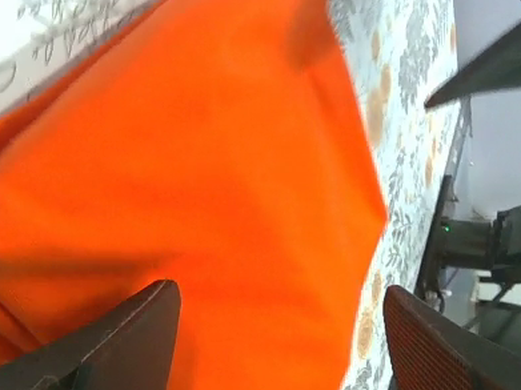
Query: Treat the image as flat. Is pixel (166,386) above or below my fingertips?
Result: below
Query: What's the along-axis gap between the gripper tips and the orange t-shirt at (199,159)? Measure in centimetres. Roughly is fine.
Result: 4 centimetres
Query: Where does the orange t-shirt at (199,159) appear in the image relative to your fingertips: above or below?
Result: above
